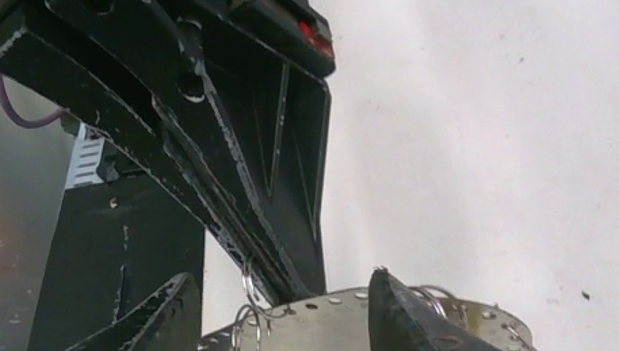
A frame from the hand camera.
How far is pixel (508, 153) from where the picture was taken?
That's 443 millimeters.

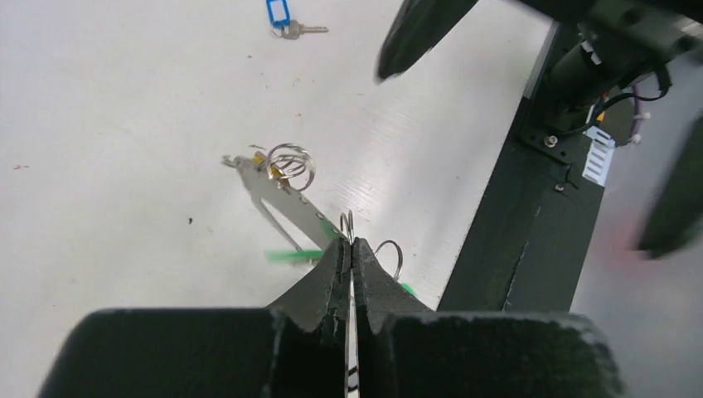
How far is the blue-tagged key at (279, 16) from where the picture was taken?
That's 408 millimeters.

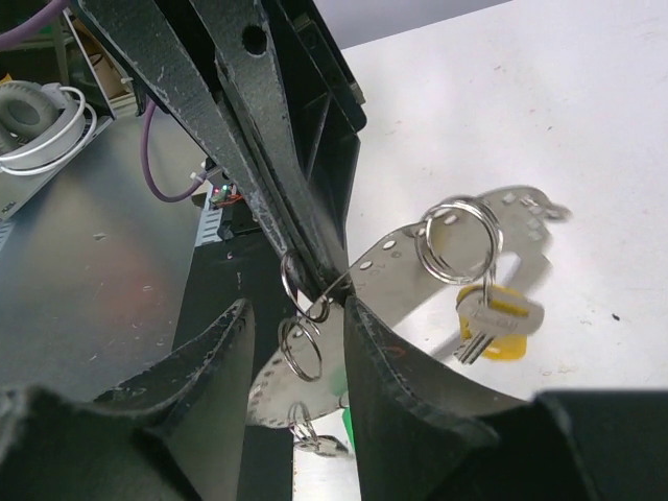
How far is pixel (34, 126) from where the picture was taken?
That's 762 millimeters.

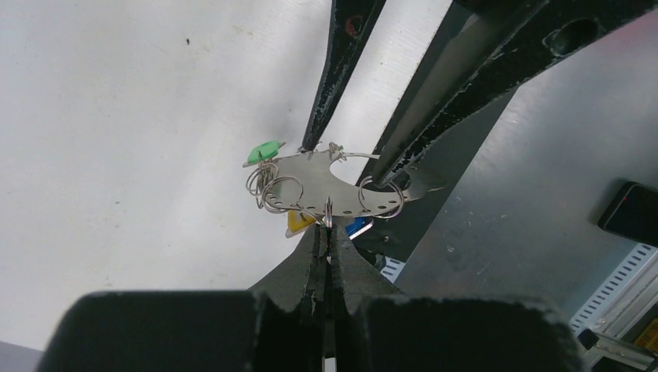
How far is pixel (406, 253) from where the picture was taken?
That's 494 millimeters.

